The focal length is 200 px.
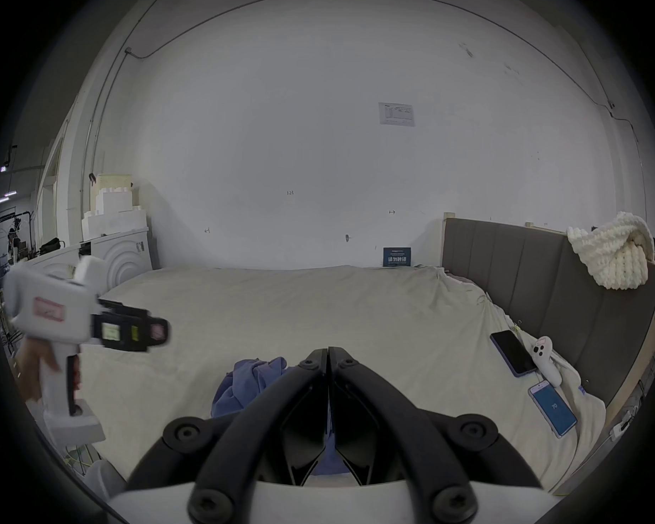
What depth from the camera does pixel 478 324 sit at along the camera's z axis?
1.528 ft

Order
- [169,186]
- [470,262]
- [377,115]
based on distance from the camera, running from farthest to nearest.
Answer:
[169,186] > [377,115] > [470,262]

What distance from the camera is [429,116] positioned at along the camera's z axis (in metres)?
0.952

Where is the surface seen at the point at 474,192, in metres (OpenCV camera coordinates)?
(0.961, -0.459, 1.037)

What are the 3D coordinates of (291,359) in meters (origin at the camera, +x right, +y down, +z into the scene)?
(-0.086, 0.229, 0.434)

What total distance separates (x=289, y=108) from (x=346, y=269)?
1.080 m

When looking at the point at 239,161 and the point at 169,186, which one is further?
the point at 169,186

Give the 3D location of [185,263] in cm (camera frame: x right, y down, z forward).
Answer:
(-113.6, 1.5, 135.3)

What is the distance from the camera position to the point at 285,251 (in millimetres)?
1249

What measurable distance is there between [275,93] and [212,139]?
0.543 meters

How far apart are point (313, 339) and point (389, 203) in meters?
0.918

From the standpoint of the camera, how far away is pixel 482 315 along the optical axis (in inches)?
19.79

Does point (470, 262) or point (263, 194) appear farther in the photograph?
point (263, 194)

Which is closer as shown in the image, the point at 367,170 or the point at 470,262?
the point at 470,262

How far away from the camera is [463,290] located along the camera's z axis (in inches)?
26.67

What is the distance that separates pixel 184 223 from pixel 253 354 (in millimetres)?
1337

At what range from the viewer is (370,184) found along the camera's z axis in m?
1.107

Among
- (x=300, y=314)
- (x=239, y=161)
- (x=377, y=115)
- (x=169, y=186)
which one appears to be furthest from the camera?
(x=169, y=186)

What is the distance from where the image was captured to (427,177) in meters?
1.057

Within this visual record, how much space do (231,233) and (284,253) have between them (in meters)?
0.402

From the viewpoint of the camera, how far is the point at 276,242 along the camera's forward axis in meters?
1.241

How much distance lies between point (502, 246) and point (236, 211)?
1.418 metres

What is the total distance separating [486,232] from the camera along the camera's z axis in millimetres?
624
